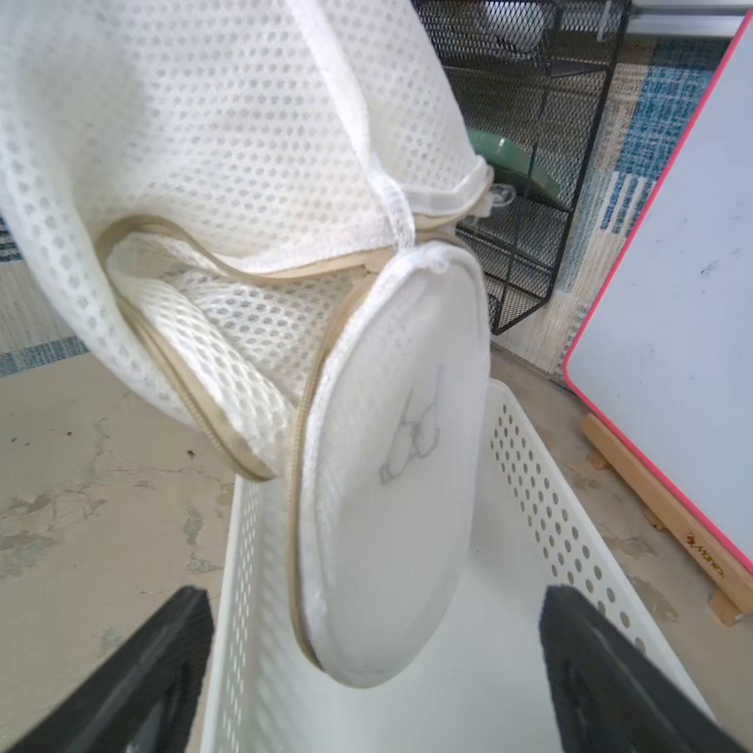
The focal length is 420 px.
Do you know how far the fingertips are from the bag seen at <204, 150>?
0.137 m.
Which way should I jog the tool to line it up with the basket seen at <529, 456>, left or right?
Right.
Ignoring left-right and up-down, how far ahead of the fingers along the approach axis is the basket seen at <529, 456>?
0.244 m.
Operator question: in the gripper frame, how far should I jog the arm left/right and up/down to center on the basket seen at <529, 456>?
0.134 m to the right; 0.142 m down.
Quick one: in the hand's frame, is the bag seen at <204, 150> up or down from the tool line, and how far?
0.087 m up.
